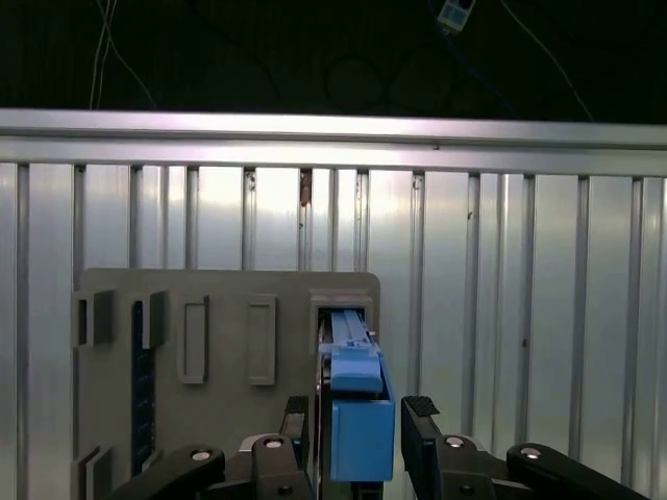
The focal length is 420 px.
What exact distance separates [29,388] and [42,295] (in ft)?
0.221

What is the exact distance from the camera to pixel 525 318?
0.303 metres

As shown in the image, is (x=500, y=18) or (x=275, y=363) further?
(x=500, y=18)

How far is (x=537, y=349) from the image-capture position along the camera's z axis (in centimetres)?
29.9

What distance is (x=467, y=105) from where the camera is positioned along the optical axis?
112.0cm

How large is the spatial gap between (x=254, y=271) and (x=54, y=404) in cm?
17.5

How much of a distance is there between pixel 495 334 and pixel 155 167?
0.272m

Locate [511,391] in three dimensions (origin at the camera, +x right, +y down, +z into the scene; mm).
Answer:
(131, 99, 299)

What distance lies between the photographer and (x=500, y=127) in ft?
0.959

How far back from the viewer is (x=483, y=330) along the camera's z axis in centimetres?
29.8

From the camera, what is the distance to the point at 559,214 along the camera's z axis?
297 mm

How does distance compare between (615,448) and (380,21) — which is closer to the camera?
(615,448)

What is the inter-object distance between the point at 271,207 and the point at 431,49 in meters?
1.021

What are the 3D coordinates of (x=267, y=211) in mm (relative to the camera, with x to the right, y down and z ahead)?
(-45, -30, 293)

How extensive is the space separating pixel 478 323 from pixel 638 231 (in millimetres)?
136

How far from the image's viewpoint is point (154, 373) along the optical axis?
0.282 meters

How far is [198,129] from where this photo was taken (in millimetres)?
290

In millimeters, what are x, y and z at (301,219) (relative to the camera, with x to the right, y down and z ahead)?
(-21, -25, 298)

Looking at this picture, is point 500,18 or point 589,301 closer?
point 589,301

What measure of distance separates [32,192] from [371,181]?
24.0cm

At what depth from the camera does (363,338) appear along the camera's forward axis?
0.183 metres
